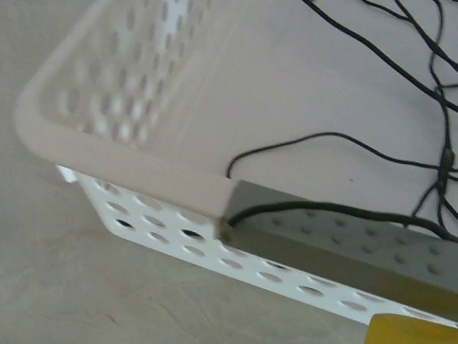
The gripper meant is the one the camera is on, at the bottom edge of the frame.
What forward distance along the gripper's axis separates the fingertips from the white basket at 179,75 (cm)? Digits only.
13.9
